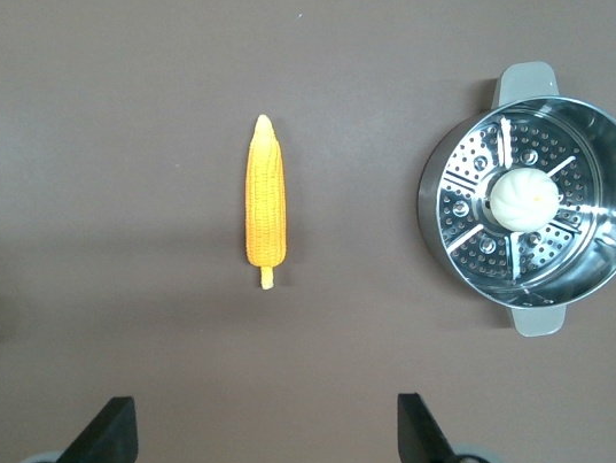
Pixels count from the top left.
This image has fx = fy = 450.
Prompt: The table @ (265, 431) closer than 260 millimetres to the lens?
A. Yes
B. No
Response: B

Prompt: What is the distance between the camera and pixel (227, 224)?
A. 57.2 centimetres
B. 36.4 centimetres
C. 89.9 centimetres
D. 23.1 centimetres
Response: A

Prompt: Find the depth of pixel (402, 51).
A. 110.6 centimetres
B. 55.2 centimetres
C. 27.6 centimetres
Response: B

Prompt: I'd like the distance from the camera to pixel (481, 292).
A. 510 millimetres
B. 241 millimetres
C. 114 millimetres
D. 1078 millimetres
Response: A

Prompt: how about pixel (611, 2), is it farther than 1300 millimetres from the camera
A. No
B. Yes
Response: A

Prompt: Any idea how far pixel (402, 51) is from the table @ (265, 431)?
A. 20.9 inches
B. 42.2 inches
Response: A

